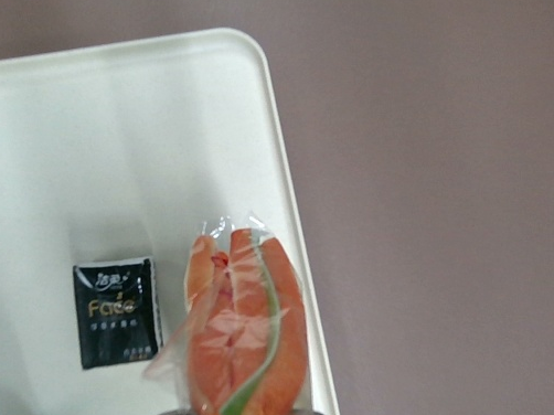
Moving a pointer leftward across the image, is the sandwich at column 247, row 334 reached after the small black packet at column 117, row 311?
No.
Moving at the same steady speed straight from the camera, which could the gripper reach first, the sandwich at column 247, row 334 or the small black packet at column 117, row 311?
The sandwich.
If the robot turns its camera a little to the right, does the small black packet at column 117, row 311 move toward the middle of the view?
No.
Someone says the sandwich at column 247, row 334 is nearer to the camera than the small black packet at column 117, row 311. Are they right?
Yes.
